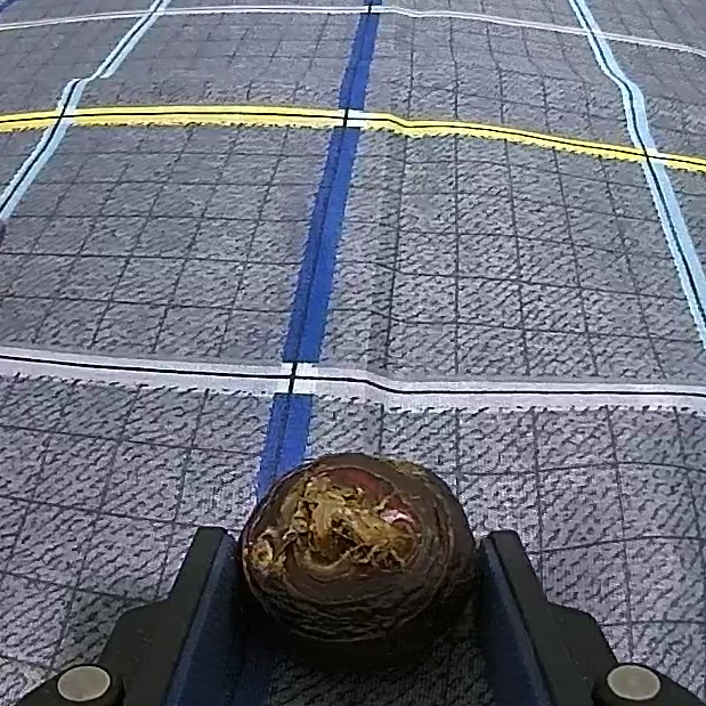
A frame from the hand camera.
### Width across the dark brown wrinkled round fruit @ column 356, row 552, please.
About 1.4in.

